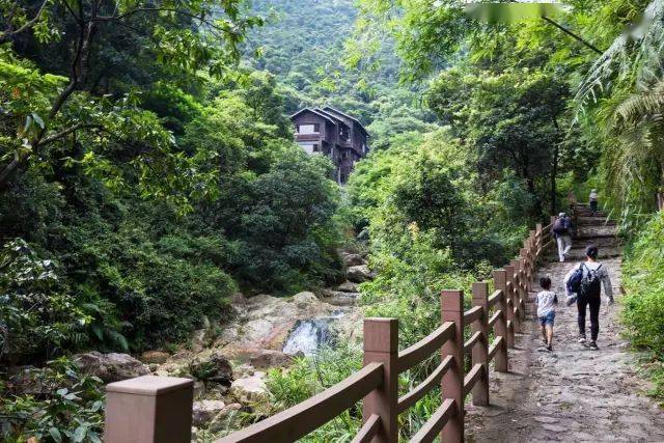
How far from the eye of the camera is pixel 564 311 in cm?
1131

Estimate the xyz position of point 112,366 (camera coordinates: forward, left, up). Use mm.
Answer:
(10867, 4751, -3145)

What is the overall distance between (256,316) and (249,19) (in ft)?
48.0

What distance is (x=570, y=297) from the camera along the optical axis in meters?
7.83

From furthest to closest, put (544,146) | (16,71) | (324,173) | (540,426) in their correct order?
(324,173), (544,146), (16,71), (540,426)

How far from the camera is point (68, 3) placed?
16.5ft

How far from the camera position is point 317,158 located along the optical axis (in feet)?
92.5

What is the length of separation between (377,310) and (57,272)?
9351 millimetres

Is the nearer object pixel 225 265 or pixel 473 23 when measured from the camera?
pixel 473 23

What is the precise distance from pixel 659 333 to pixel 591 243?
1323 centimetres

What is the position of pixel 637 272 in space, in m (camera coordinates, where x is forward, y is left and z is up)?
(12.05, -7.33, -1.22)

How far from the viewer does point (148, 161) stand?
5.36 meters

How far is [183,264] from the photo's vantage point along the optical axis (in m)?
17.7

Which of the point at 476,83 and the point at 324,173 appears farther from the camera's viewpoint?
the point at 324,173

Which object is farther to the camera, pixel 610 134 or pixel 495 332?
pixel 610 134

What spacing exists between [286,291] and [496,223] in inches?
376

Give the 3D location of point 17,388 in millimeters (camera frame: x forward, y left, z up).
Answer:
(8391, 5264, -2792)

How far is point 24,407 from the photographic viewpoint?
13.1 feet

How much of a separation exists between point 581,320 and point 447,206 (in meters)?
6.26

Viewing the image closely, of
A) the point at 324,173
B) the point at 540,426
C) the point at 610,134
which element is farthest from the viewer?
the point at 324,173

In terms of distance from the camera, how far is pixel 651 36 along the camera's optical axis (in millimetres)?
4355

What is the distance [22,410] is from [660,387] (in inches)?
257

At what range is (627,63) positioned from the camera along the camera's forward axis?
5.43 m
